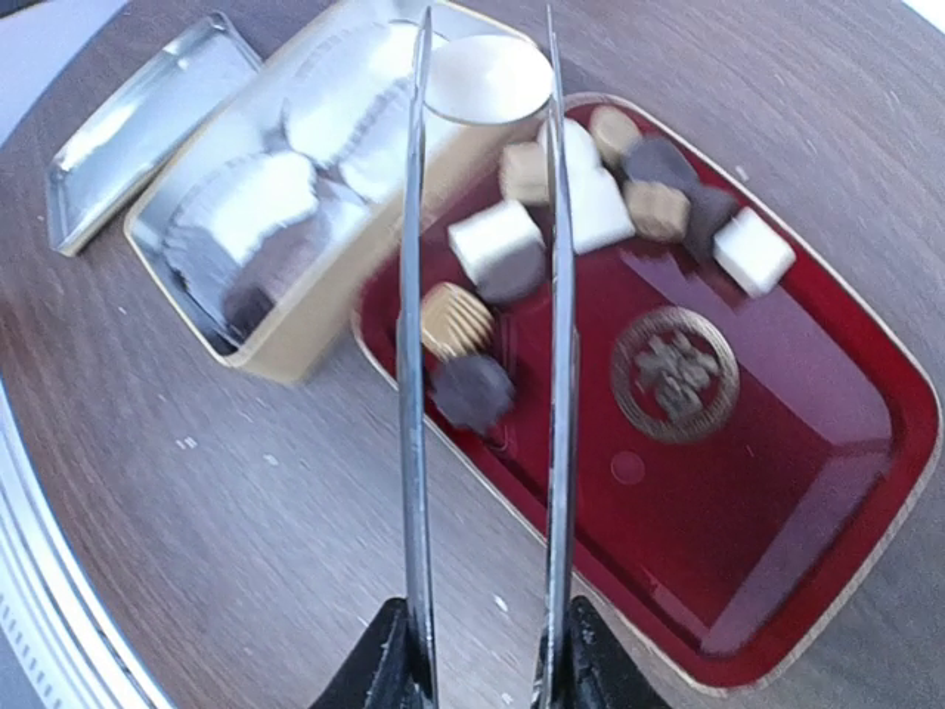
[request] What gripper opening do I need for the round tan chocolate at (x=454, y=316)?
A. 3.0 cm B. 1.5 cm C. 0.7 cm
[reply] A
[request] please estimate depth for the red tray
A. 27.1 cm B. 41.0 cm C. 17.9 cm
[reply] C
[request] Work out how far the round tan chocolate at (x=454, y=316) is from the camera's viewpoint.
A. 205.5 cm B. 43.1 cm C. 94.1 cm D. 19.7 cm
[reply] D
